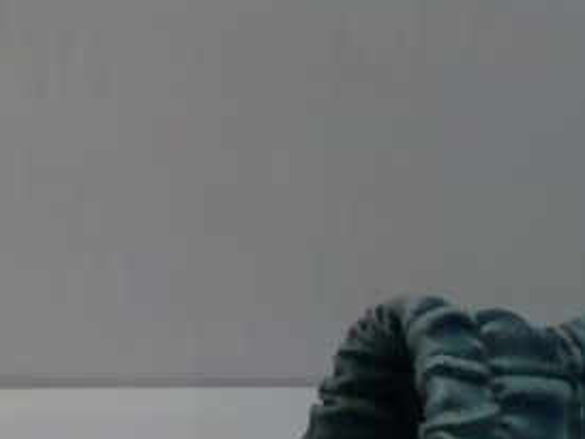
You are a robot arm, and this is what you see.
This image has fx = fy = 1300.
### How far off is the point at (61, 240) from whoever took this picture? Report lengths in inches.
About 12.8 in.

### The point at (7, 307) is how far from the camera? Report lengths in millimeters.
Somewhere near 335 mm.

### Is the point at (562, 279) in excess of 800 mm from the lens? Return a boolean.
false

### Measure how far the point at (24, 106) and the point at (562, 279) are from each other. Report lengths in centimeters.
Roughly 16.1 cm.

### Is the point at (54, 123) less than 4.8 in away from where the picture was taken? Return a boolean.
false

